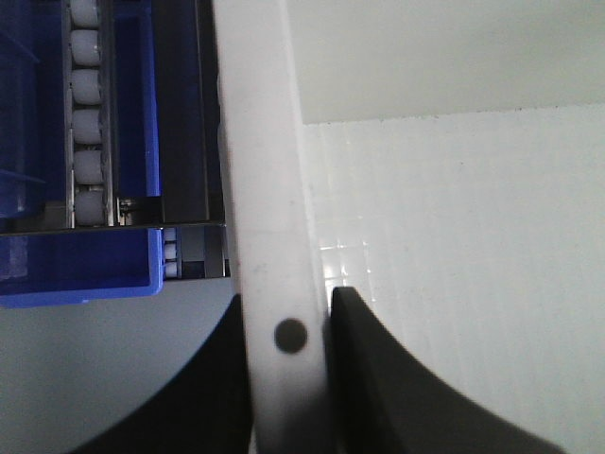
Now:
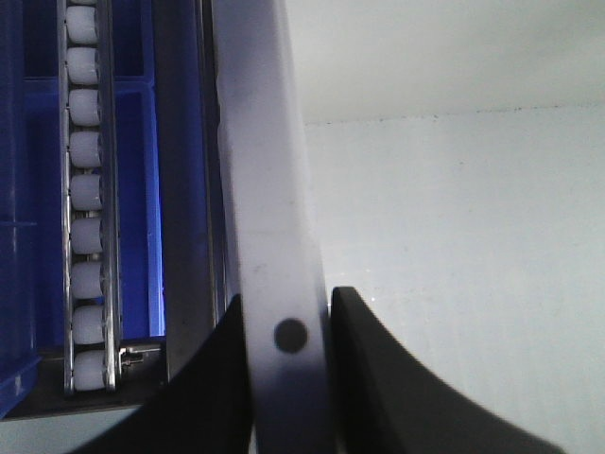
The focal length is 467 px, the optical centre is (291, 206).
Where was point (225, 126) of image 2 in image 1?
moved
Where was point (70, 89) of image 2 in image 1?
out of view
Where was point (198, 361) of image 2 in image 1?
on the gripper
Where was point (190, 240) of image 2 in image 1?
[182, 90]
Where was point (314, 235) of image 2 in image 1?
moved
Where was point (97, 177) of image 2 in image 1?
[97, 35]
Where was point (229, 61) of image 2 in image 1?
moved
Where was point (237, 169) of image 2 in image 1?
moved
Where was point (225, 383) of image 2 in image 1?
on the gripper
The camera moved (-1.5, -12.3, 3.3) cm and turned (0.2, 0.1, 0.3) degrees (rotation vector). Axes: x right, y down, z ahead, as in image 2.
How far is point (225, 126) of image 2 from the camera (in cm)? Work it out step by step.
Same point in image 1: it moved, so can't triangulate
Depth ~ 9.6 cm
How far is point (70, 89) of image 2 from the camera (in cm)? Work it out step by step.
Same point in image 1: out of view, so can't triangulate
Depth ~ 39.5 cm
